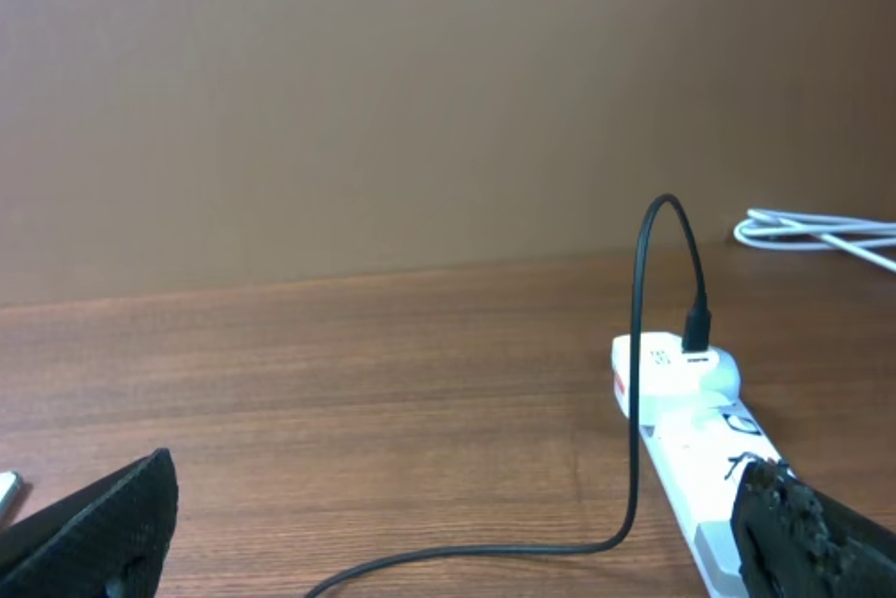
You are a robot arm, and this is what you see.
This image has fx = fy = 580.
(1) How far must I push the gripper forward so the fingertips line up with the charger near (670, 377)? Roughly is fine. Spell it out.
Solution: twenty-one centimetres
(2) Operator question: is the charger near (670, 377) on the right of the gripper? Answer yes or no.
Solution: yes
